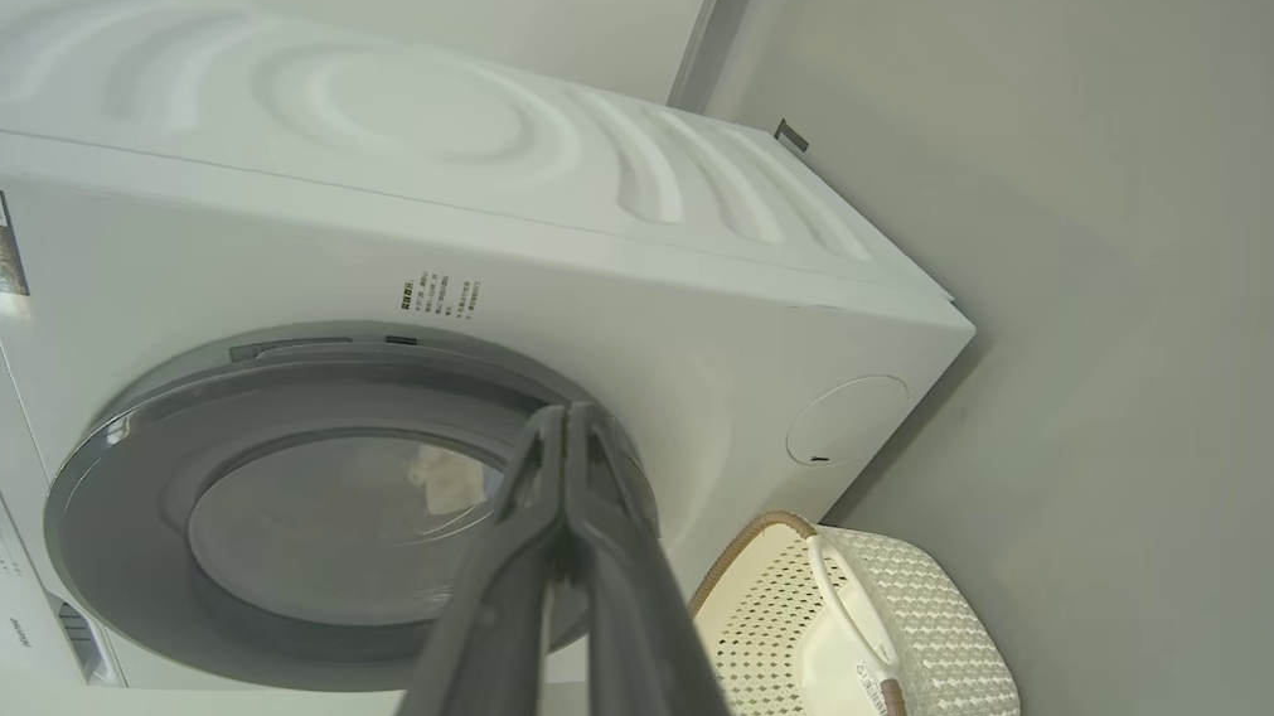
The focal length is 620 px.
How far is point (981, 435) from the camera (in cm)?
52.4
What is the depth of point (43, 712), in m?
1.13
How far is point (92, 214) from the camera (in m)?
0.33
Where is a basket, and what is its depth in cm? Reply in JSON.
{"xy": [880, 691], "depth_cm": 40.8}
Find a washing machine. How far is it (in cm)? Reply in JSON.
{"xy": [213, 254], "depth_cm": 35.5}
